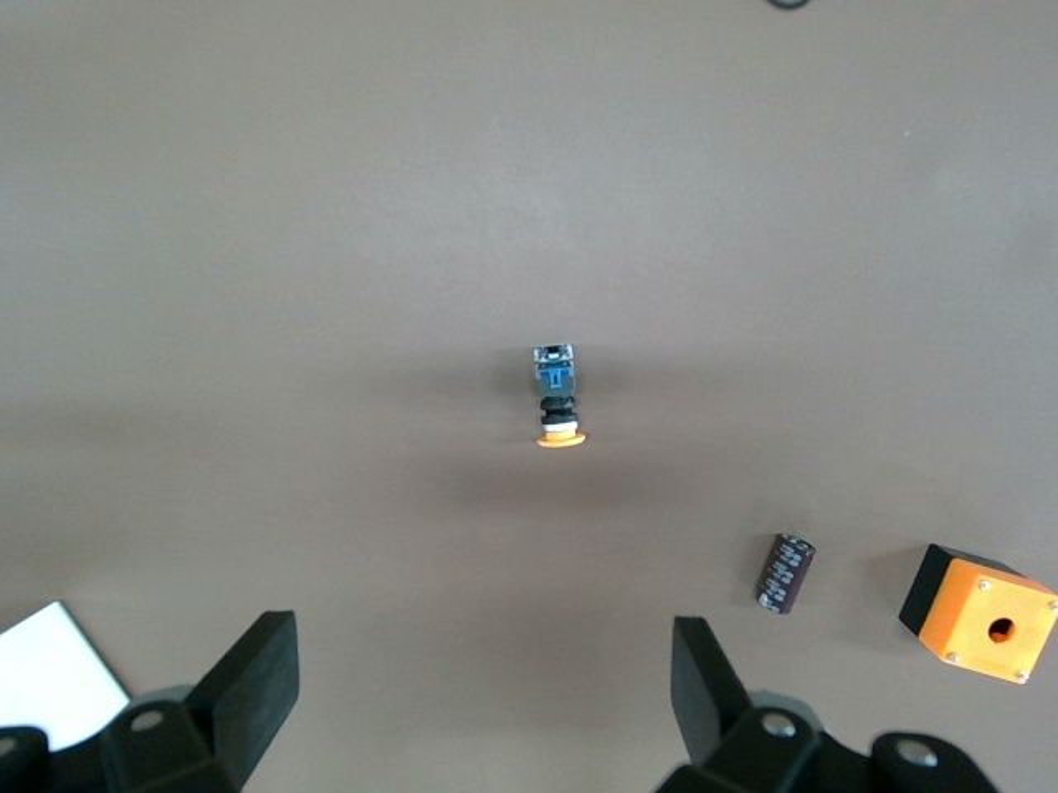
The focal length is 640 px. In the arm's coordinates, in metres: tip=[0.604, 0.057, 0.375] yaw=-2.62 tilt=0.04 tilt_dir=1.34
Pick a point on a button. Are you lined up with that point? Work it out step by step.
Button: at (559, 397)
Going straight down, the gripper lands at: (528, 404)
Gap right in the image ≈ 0.024 m
Gap up in the image ≈ 0.010 m
Image right, in the arm's axes = (cos(yaw), sin(yaw)) = (cos(-2.62), sin(-2.62)) = (-0.867, -0.498)
Image up, in the arm's axes = (-sin(yaw), cos(yaw)) = (0.498, -0.867)
Move = gap right × image right + gap up × image up = 0.024 × (-0.867, -0.498) + 0.010 × (0.498, -0.867) = (-0.016, -0.021) m
New position = tip + move = (0.604, 0.057) + (-0.016, -0.021) = (0.588, 0.036) m
Length of the move = √((-0.016)² + (-0.021)²) = 0.026 m
Lined up (within 0.02 m)? 0.026 ≥ 0.02, so no
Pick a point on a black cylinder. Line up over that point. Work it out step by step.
Black cylinder: at (786, 570)
Going straight down, the gripper lands at: (528, 404)
Gap right in the image ≈ 0.214 m
Gap up in the image ≈ -0.139 m
Image right, in the arm's axes = (cos(yaw), sin(yaw)) = (cos(-2.62), sin(-2.62)) = (-0.867, -0.498)
Image up, in the arm's axes = (-sin(yaw), cos(yaw)) = (0.498, -0.867)
Move = gap right × image right + gap up × image up = 0.214 × (-0.867, -0.498) + (-0.139) × (0.498, -0.867) = (-0.255, 0.014) m
New position = tip + move = (0.604, 0.057) + (-0.255, 0.014) = (0.349, 0.071) m
Length of the move = √((-0.255)² + 0.014²) = 0.255 m
Lined up before the move (within 0.02 m)? 0.255 ≥ 0.02, so no
